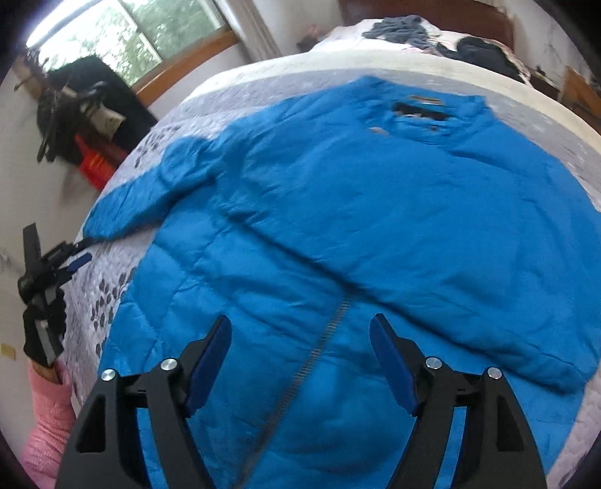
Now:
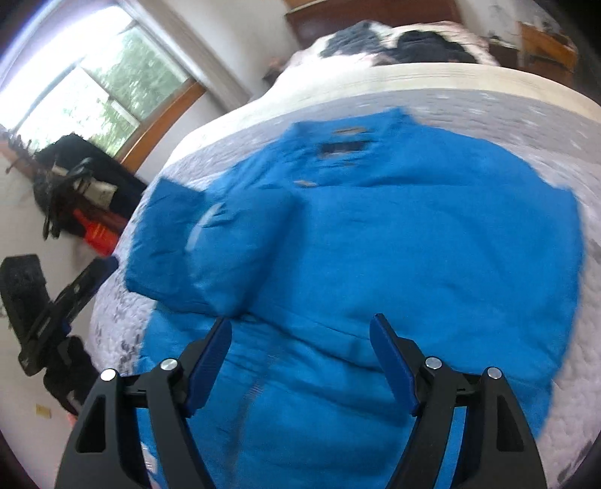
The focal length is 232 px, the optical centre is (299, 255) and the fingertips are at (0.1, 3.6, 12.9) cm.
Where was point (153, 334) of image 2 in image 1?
[145, 275]
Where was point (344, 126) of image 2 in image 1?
[422, 94]
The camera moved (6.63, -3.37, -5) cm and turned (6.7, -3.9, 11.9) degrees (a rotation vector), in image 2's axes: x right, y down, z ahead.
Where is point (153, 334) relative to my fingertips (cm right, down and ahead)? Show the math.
Match in image 1: (145, 275)
Lens distortion: too large to triangulate
Estimated depth ≈ 26.6 cm
Right of the camera ≈ -20.8 cm
Down from the camera ≈ 11.2 cm
From the fingertips = (right, down, depth) - fingertips = (-20.8, 11.2, 26.6) - (0.1, 3.6, 12.9) = (-20.9, 7.6, 13.7) cm
Between the fingers? no
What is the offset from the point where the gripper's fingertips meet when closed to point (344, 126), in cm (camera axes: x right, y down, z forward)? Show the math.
Match in image 1: (422, 94)
Lens distortion: too large to triangulate
Estimated depth ≈ 28.0 cm
Right of the camera ≈ 6.2 cm
Down from the camera ≈ -17.8 cm
From the fingertips = (right, down, depth) - fingertips = (6.2, -17.8, 28.0) - (0.1, 3.6, 12.9) = (6.1, -21.4, 15.1) cm
Between the fingers? no
